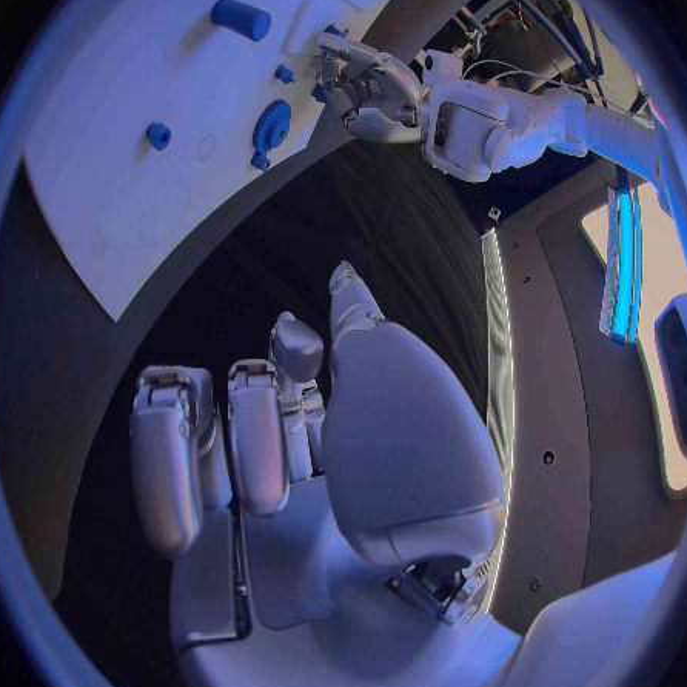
What depth does the camera see the point at <196, 162> at?
Answer:
about 13.9 cm
What's the straight distance from the point at <291, 134> over to the point at <512, 376>?
Answer:
about 174.9 cm
Is the point at <512, 376> or the point at <516, 299> the nearer one?
Answer:
the point at <512, 376>
Quick check: how far is the point at <509, 364> from the point at <207, 174>?
Answer:
about 186.5 cm
